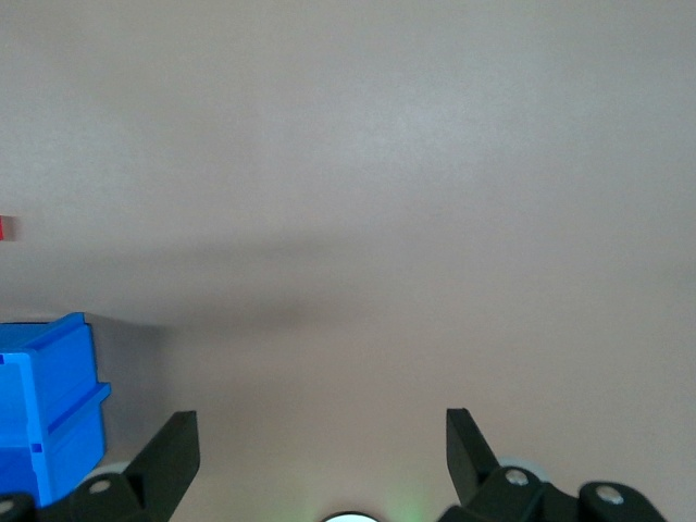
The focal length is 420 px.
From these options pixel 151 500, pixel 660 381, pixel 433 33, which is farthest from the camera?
pixel 660 381

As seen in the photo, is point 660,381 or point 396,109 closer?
point 396,109

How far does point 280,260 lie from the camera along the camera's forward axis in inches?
24.30

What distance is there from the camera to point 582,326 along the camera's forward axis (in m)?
0.64

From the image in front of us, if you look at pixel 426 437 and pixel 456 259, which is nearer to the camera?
pixel 456 259

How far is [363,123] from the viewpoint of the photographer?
0.57 metres

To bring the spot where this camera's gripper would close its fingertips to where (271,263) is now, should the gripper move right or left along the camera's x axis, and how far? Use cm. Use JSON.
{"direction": "left", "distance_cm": 10.6}

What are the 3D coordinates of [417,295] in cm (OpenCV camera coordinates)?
(9.9, 4.8, 62.7)

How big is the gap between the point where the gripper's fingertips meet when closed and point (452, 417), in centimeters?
5.0

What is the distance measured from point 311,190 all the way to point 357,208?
69 mm

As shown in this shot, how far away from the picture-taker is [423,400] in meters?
0.67

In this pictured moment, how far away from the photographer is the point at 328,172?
59.0 centimetres

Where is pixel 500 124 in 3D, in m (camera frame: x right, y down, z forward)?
(0.206, -0.190, 0.574)

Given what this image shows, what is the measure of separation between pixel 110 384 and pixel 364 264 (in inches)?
17.61

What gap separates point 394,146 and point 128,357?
51.5cm

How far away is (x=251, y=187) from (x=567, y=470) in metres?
0.68

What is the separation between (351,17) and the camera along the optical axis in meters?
0.55

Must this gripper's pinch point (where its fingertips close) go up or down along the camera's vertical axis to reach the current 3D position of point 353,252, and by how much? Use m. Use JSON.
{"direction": "up", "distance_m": 0.074}

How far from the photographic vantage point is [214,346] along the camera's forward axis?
25.46 inches

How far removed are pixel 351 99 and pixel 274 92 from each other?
0.10 metres

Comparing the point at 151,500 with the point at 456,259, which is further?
the point at 456,259

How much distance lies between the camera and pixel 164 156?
1.922 ft

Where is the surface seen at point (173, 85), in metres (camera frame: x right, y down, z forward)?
(-0.240, -0.240, 0.565)

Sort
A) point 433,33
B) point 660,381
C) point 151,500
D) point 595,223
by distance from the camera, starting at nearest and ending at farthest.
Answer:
point 151,500
point 433,33
point 595,223
point 660,381

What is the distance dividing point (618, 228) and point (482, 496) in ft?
2.06

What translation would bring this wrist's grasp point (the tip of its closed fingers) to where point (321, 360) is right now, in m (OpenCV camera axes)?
(-0.035, 0.091, 0.487)

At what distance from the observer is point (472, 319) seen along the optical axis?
0.64 meters
